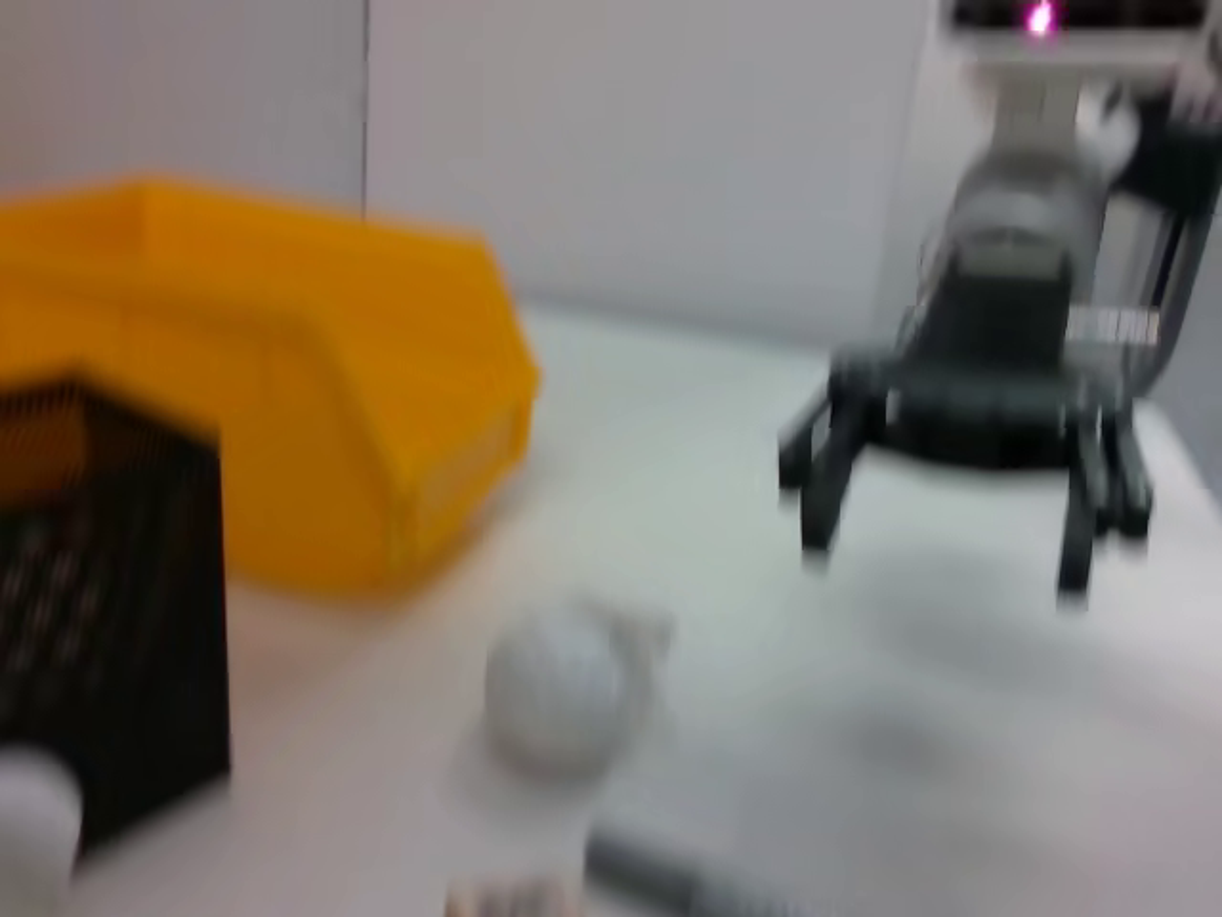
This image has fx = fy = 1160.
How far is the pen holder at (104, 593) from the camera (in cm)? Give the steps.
Actual span ≈ 12.4 cm
Edge pixels: (115, 402), (115, 835)
Apparent span = 835 − 402 = 433 px
Distance from the camera = focal length × actual span / apparent span = 1160 × 12.4 / 433 = 33.2 cm
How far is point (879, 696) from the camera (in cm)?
43.5
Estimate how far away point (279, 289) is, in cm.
55.7
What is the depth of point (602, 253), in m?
0.896
